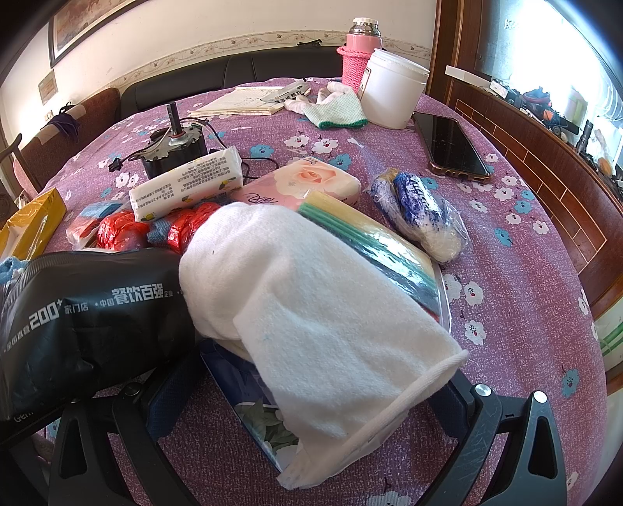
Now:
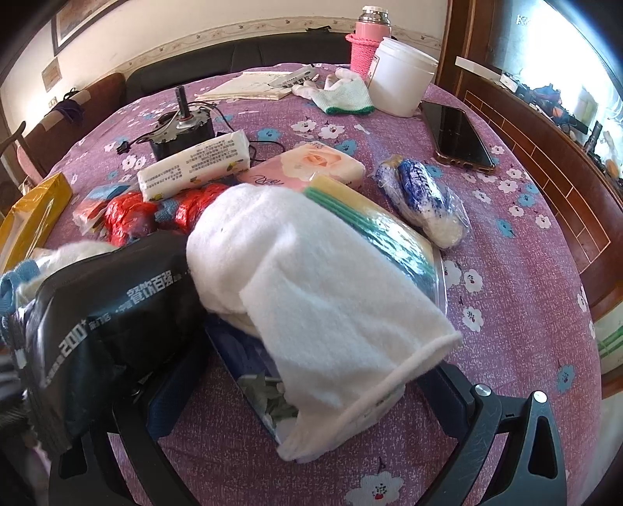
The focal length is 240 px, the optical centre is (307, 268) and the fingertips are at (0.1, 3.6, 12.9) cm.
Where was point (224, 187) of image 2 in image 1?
[216, 207]
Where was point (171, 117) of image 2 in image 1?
[163, 134]
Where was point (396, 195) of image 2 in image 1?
[393, 209]
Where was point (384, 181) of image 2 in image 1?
[380, 195]
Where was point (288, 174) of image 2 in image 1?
[282, 191]
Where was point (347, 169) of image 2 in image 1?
[342, 185]
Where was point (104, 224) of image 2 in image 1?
[97, 244]
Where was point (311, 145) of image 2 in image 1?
[305, 161]
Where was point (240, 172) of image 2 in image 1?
[233, 190]
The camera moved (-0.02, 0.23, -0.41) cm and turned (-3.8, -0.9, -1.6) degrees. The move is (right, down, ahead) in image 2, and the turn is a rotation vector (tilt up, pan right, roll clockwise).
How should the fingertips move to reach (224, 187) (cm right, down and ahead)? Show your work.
Same point in image 1: (216, 207)
Lens distortion: small
Corrected for the turn = (216, 207) rotated by (3.8, 0.9, 1.6) degrees = (221, 188)
Disparity in x = 221 - 224 = -3 px, too small to triangulate
Depth by eye ≈ 13.6 cm
Right of the camera ≈ -5.2 cm
Down from the camera ≈ -5.0 cm
From the fingertips = (right, down, depth) - fingertips = (-5.2, -5.0, 13.6) - (0.1, 3.6, 12.9) = (-5.3, -8.6, 0.7) cm
Would the fingertips close on that exact spot? no
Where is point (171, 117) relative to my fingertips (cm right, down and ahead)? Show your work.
Same point in image 1: (163, 134)
Lens distortion: too large to triangulate
Depth by eye ≈ 16.1 cm
Right of the camera ≈ -12.5 cm
Down from the camera ≈ -13.9 cm
From the fingertips = (right, down, depth) - fingertips = (-12.5, -13.9, 16.1) - (0.1, 3.6, 12.9) = (-12.6, -17.5, 3.2) cm
Would the fingertips close on that exact spot? no
